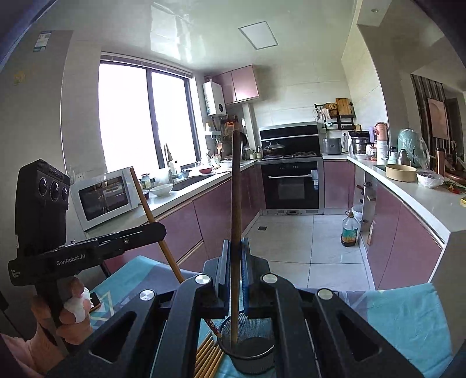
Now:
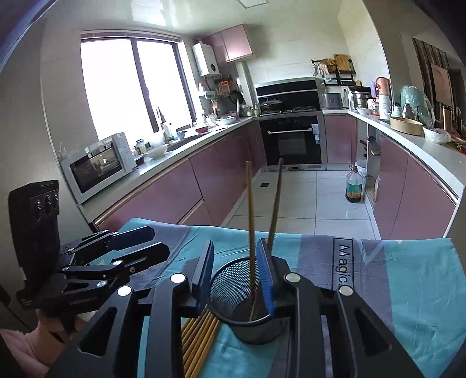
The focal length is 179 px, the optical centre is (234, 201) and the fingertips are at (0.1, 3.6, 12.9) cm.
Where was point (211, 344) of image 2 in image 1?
[214, 373]
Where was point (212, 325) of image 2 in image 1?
[217, 357]
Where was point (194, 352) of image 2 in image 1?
[201, 376]
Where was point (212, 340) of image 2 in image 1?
[215, 370]
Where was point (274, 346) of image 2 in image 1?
[268, 374]
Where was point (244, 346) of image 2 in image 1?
[243, 376]
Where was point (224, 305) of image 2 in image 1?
[228, 343]
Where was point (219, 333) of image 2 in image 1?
[221, 365]
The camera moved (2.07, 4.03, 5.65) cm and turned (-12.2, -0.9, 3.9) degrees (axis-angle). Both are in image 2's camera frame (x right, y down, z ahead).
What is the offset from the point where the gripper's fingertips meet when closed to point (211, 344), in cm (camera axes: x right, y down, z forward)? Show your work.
In image 1: (214, 373)
Lens distortion: too large to triangulate
Estimated depth ≈ 19.0 cm
Right of the camera ≈ -3.3 cm
Down from the camera ≈ 20.0 cm
Offset = (right, down, depth) - fingertips = (-3.3, 20.0, 19.0) - (0.1, 3.6, 12.9) = (-3.4, 16.4, 6.1) cm
If I closed now, would that point be between the fingertips? no
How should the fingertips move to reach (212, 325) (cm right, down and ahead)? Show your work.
In image 1: (217, 357)
Lens distortion: too large to triangulate
Estimated depth ≈ 21.5 cm
Right of the camera ≈ -3.2 cm
Down from the camera ≈ 18.2 cm
Offset = (right, down, depth) - fingertips = (-3.2, 18.2, 21.5) - (0.1, 3.6, 12.9) = (-3.3, 14.6, 8.6) cm
If I closed now, would that point be between the fingertips? no
